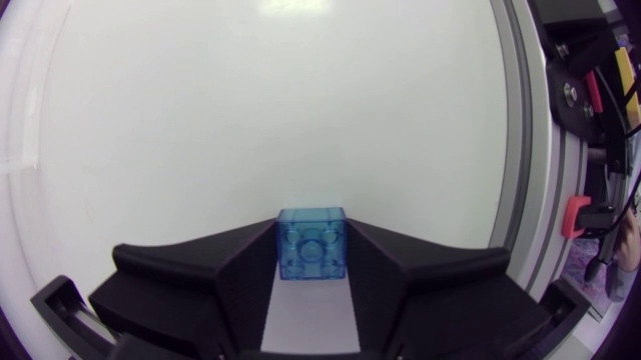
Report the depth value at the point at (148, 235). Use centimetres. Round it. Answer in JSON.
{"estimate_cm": 12}

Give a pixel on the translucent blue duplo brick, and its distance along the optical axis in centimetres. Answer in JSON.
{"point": [311, 243], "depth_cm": 10}

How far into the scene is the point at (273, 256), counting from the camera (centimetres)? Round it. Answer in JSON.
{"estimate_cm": 9}

